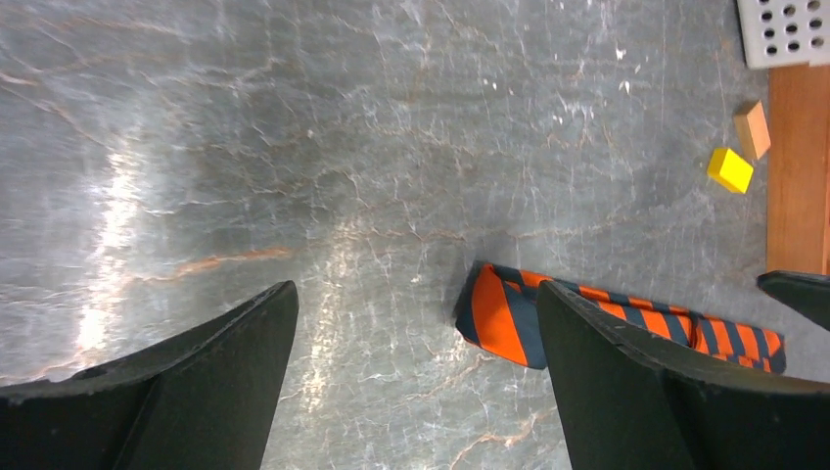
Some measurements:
- If this photo were rotated 90 degrees clockwise, would the wooden block @ (x=751, y=121) end up nearer the top or bottom?
- Bottom.
- If a hook dragged the wooden block @ (x=751, y=121) horizontally until it reached the nearer side edge of the picture, would it move left or right?
- Right.
